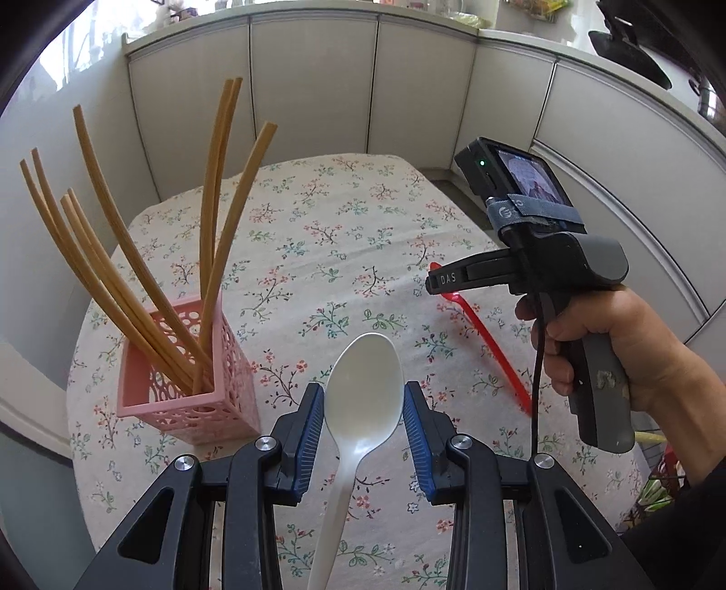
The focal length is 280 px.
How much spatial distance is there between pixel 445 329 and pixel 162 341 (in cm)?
26.3

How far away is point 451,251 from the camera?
369 millimetres

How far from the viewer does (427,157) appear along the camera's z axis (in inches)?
40.70

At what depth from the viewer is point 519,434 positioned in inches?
8.87

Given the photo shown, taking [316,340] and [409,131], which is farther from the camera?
[409,131]

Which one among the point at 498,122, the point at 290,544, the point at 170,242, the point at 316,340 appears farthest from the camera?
the point at 498,122

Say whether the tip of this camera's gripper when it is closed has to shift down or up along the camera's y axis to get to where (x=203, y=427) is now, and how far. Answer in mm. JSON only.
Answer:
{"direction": "down", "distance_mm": 43}

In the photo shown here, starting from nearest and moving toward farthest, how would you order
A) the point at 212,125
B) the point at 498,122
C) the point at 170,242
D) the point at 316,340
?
the point at 316,340 → the point at 170,242 → the point at 212,125 → the point at 498,122

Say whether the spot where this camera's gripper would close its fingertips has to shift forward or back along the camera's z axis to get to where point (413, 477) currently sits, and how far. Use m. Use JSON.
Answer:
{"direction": "forward", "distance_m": 0.071}

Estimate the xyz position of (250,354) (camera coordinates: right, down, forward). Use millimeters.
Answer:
(-110, 34, 254)

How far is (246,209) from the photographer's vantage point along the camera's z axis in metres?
0.400

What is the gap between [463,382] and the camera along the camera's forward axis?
0.837ft

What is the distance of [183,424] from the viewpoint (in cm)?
15.1

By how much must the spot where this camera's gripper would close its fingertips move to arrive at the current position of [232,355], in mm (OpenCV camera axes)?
(-95, -9, 55)

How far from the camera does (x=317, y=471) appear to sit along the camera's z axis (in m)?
0.199

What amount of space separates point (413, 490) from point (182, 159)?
108.3 centimetres

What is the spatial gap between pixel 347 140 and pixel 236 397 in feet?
3.287

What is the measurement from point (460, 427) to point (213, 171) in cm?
26.6

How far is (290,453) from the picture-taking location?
0.077m

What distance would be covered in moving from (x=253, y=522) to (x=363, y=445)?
0.080m

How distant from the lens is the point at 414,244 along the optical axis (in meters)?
0.373

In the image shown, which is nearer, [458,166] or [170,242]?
[458,166]

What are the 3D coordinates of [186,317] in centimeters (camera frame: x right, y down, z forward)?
(-12.5, -0.1, 16.8)

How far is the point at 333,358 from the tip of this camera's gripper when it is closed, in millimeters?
134

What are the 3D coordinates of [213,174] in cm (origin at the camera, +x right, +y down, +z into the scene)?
(-7.8, -7.5, 11.5)

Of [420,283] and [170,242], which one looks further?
[170,242]

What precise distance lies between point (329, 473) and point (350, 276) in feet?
0.719
